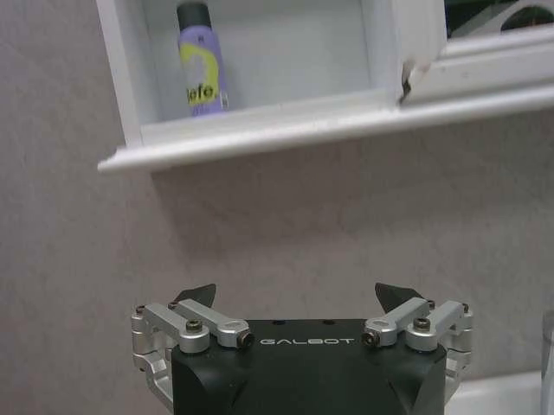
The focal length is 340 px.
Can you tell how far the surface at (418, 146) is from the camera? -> 442 mm
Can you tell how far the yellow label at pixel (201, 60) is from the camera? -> 356 mm
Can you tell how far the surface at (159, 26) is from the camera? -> 420 mm
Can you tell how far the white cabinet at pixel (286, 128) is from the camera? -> 334 mm
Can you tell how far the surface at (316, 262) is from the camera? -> 463 mm
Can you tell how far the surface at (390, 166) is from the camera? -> 445 mm
